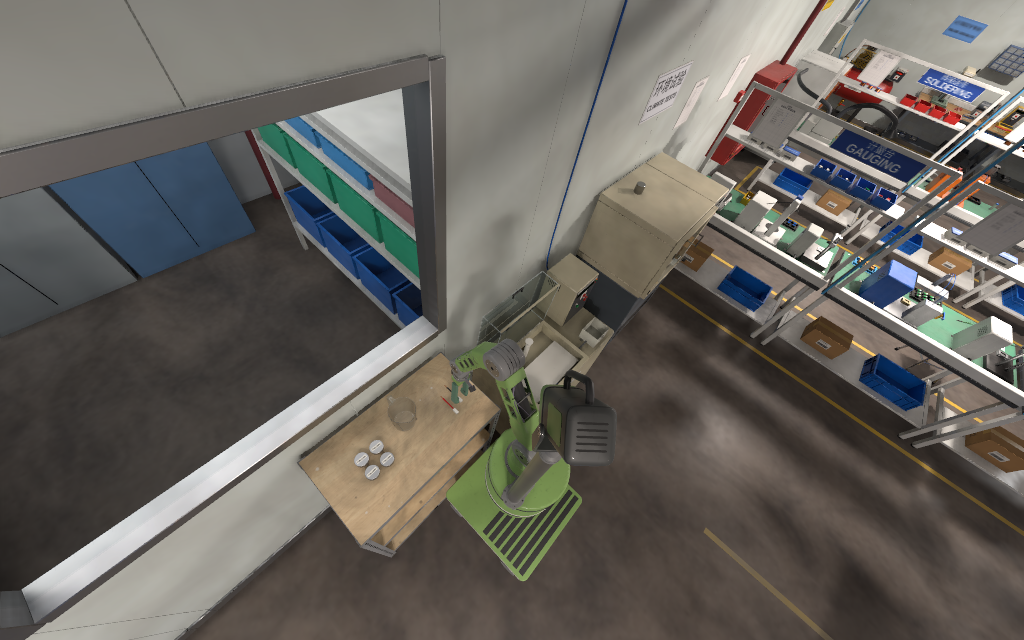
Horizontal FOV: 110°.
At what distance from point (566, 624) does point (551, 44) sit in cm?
282.3

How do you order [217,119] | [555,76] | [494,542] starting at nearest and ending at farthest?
[217,119] → [555,76] → [494,542]

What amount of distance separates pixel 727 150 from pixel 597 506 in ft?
12.774

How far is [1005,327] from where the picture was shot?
258.1 cm

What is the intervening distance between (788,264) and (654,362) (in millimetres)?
1334

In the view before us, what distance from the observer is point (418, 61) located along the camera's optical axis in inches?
33.16

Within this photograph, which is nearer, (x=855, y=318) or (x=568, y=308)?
(x=568, y=308)

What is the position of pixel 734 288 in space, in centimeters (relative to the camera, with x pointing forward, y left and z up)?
(353.3, -216.6, 30.7)

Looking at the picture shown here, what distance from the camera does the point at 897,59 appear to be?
3.681 meters

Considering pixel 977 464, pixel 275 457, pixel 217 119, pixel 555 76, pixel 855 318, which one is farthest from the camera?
pixel 855 318

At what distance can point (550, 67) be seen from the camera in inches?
47.96

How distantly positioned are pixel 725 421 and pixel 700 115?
2.529 meters

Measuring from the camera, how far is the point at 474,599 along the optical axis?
2.117 meters

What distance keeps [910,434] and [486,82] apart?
4360 millimetres

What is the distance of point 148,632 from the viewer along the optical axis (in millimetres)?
1565

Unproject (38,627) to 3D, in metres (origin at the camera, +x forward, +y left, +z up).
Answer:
(1.060, 1.383, -0.898)

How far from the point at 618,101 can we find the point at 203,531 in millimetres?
2543

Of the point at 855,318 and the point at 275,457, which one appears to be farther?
the point at 855,318

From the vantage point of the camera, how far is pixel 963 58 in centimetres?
606.2

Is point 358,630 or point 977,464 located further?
point 977,464

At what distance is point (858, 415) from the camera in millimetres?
3254

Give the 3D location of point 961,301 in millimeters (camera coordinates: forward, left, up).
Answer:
(4443, -5503, 227)

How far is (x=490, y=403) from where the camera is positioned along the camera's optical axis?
1.819 meters
